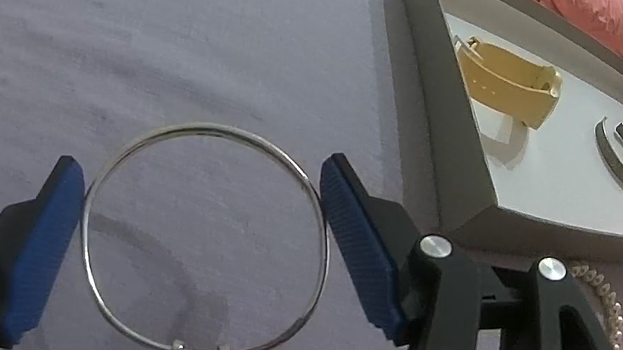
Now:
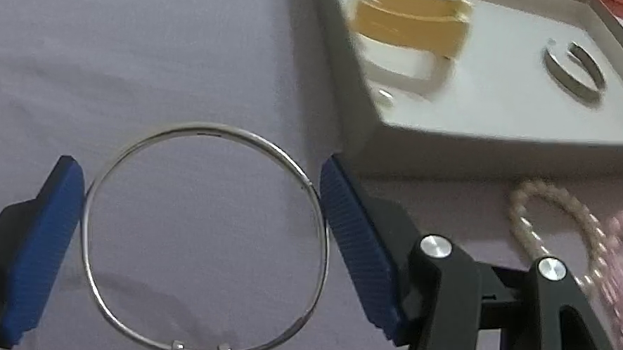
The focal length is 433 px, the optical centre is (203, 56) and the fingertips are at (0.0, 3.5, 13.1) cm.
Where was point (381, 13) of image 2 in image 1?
[482, 71]
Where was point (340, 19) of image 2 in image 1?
[458, 76]
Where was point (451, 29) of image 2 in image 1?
[542, 101]
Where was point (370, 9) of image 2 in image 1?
[472, 64]
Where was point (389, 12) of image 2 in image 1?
[490, 71]
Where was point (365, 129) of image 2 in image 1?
[476, 206]
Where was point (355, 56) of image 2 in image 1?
[474, 125]
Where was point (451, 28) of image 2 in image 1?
[542, 100]
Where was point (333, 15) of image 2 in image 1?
[442, 65]
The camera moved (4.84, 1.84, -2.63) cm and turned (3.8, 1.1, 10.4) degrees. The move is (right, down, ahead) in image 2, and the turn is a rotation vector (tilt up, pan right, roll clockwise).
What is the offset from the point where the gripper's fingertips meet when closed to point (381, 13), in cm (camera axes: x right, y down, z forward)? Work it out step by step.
In image 1: (482, 71)
Lens distortion: too large to triangulate
Depth by eye ≈ 22.6 cm
Right of the camera ≈ 9.9 cm
Down from the camera ≈ -2.4 cm
Offset = (right, down, depth) − fingertips = (9.9, -2.4, 22.6) − (0.0, 3.5, 13.1) = (9.9, -5.9, 9.5) cm
Would the fingertips close on that exact spot? no
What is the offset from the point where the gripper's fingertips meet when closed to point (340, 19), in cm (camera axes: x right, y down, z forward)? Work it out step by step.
In image 1: (458, 76)
Lens distortion: too large to triangulate
Depth by eye ≈ 21.2 cm
Right of the camera ≈ 7.0 cm
Down from the camera ≈ -1.9 cm
Offset = (right, down, depth) − fingertips = (7.0, -1.9, 21.2) − (0.0, 3.5, 13.1) = (7.0, -5.4, 8.1) cm
Would the fingertips close on that exact spot? no
